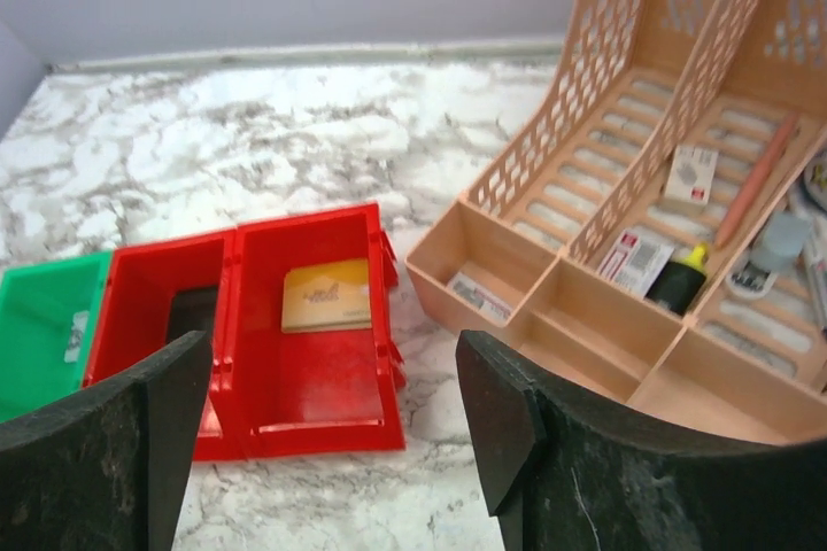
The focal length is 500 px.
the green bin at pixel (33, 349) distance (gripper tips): 17.6 inches
